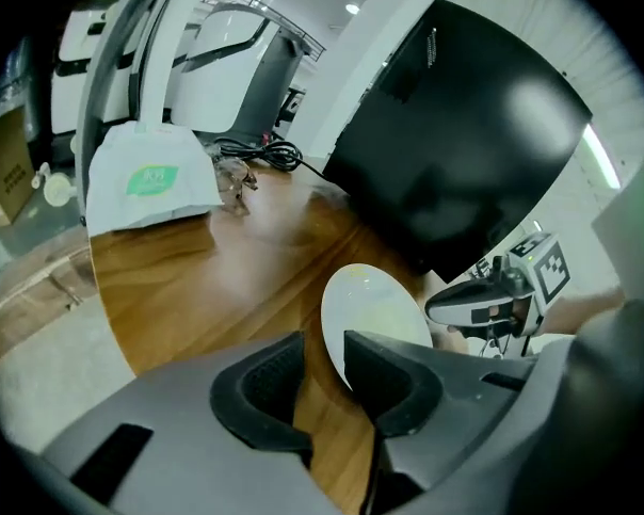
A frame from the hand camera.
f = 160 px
* **greater camera distance (the spot at pixel x=273, y=252, the spot at pixel x=202, y=193):** the spot at pixel x=273, y=252
* **greater camera distance (the plate near x=374, y=309, the spot at pixel x=227, y=267):** the plate near x=374, y=309
* **greater camera distance (the spot at pixel x=214, y=205, the spot at pixel x=430, y=223):** the spot at pixel x=430, y=223
* **greater camera distance (the spot at pixel x=344, y=160, the spot at pixel x=306, y=268):** the spot at pixel x=344, y=160
